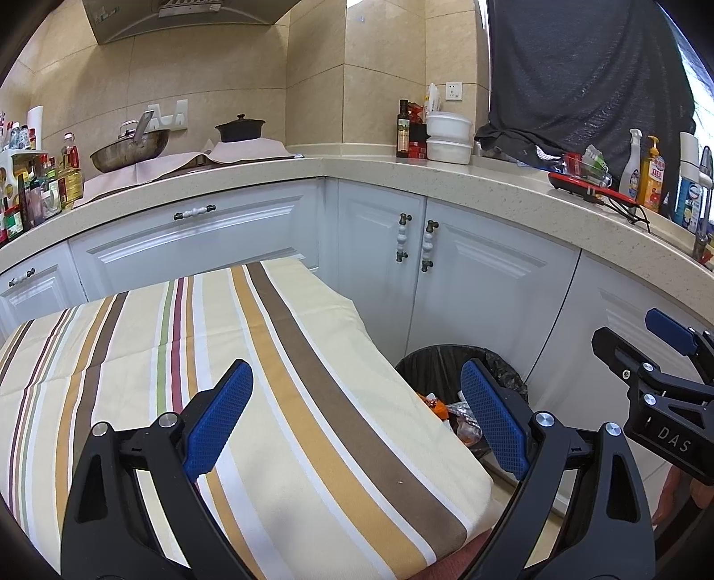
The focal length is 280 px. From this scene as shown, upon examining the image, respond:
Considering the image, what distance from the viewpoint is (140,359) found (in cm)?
25.8

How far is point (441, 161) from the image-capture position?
2.985 ft

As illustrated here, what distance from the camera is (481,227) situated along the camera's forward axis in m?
0.48

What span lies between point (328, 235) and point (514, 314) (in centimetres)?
63.8

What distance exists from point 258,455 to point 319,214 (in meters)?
0.79

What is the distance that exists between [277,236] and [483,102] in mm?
980

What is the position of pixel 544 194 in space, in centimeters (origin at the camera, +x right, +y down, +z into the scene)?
(29.0, -14.6, 33.9)

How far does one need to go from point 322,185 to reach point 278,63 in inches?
32.86

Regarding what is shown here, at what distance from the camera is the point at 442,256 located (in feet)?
1.91

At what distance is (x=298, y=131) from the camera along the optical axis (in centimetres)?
108.6

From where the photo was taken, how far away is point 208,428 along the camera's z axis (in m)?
0.07

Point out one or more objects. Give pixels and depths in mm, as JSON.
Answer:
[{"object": "striped tablecloth", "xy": [179, 339], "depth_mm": 301}, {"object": "bin", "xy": [451, 362], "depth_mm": 562}]

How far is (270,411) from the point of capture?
0.23m

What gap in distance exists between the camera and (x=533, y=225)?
37.1cm

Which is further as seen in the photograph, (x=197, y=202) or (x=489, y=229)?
(x=197, y=202)

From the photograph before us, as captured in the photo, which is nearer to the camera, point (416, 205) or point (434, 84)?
point (416, 205)

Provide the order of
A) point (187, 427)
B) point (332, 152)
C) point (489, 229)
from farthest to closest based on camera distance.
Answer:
point (332, 152) > point (489, 229) > point (187, 427)

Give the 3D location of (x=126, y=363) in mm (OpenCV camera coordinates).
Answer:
(-294, 96, 247)
